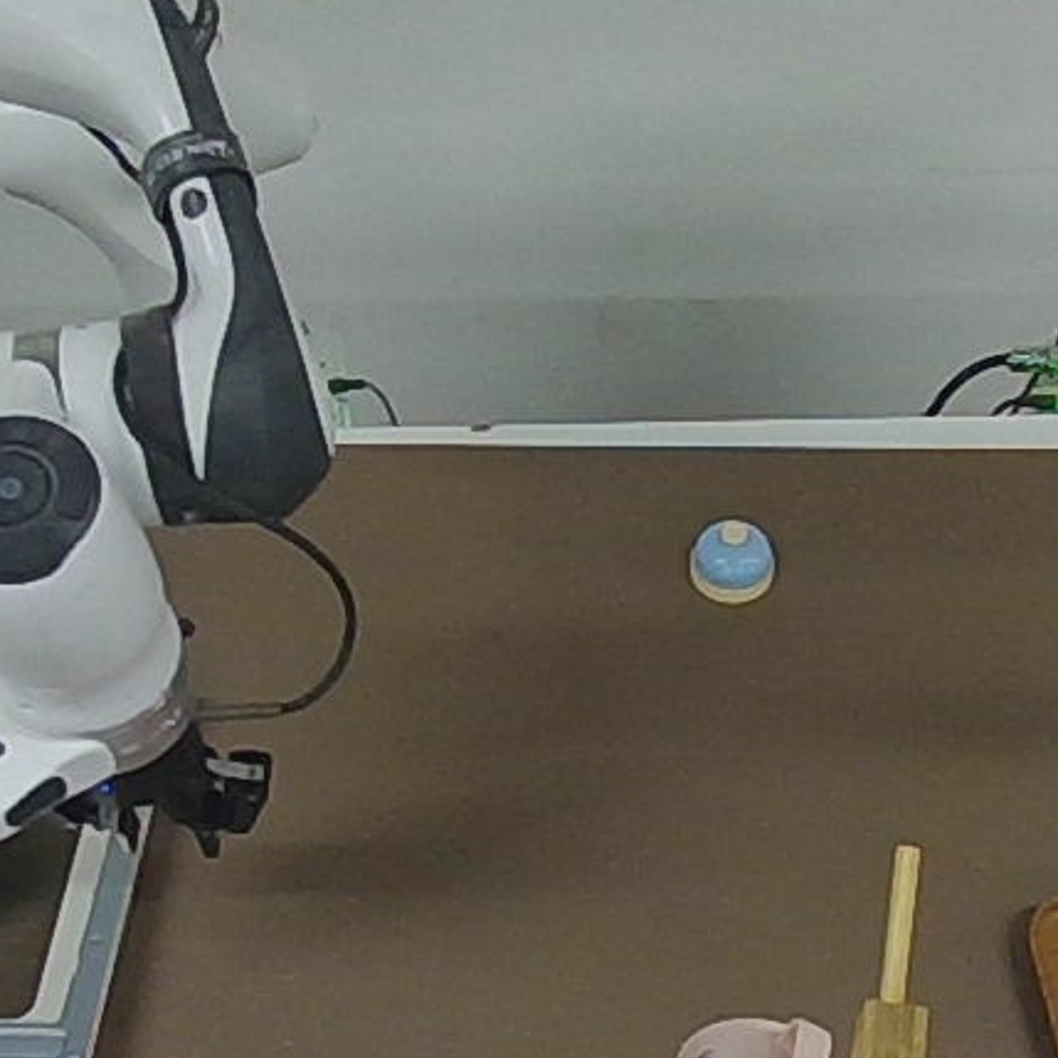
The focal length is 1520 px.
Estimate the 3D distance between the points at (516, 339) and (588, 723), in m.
0.99
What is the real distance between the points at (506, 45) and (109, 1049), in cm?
116.7
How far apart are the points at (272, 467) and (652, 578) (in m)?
0.51
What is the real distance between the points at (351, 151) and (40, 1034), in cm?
115.3
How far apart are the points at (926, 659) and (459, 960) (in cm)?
40.8
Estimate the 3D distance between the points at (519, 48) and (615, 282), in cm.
31.6
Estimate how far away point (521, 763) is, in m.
1.06
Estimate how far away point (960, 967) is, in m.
0.97
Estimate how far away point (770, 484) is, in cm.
122.1
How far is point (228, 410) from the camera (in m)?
0.67
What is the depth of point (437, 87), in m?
1.64
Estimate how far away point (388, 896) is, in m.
1.00
